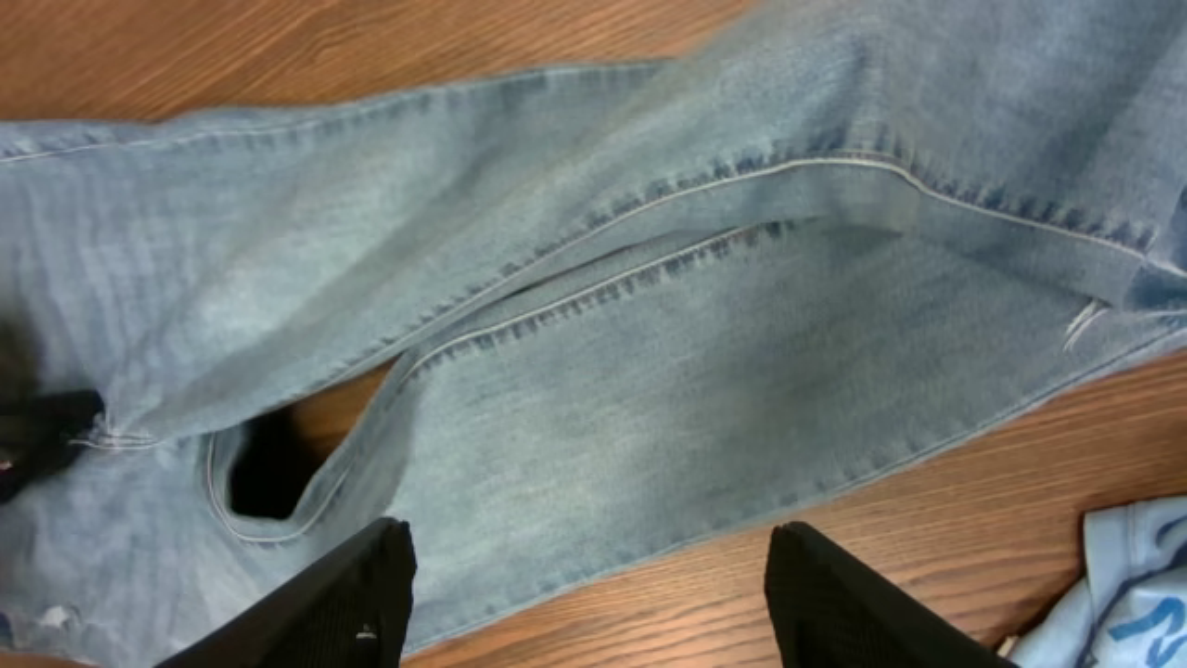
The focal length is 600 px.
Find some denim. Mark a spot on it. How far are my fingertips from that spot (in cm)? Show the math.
Where the fingertips would meet: pixel (586, 552), depth ≈ 9.5 cm
Denim: pixel (727, 269), depth ≈ 30.6 cm
Forward = object depth − fingertip depth = 30.6 − 9.5 = 21.1 cm
Right of the fingertips ≈ 7.1 cm
Down from the fingertips ≈ -6.6 cm
Distance = √(forward² + right² + down²) = √(21.1² + 7.1² + (-6.6)²) = 23.2 cm
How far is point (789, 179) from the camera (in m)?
0.293
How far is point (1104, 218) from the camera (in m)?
0.252
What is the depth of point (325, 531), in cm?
39.8
